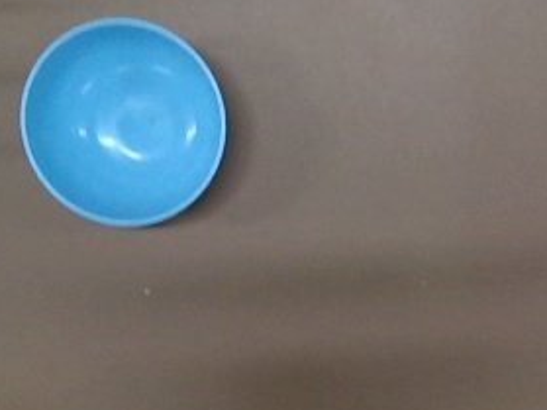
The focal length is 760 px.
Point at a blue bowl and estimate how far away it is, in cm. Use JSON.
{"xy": [124, 116], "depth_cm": 52.9}
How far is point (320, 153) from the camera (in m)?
0.550
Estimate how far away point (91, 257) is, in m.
0.558
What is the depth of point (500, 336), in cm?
57.2
